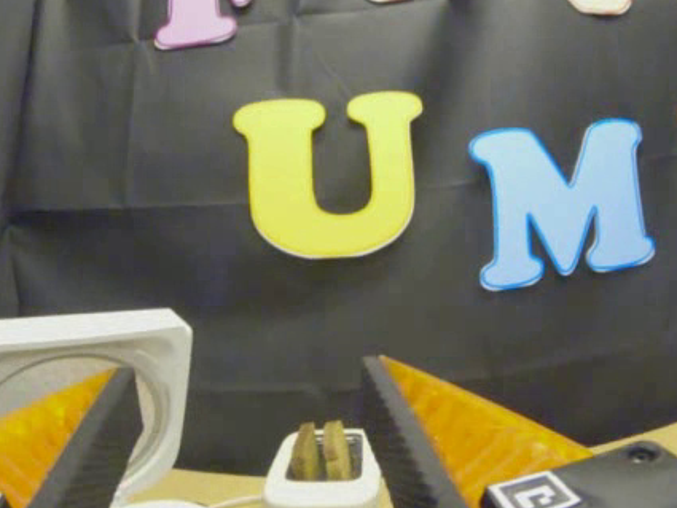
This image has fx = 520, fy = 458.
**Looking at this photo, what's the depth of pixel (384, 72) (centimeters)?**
The depth is 91.7 centimeters.

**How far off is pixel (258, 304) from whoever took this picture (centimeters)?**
92.6 centimeters from the camera.

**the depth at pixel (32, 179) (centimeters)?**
Depth: 99.1 centimeters.

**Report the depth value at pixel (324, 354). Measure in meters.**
Close to 0.907 meters.

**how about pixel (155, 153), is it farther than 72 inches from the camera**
No.

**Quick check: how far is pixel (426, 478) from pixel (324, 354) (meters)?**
approx 0.811 meters

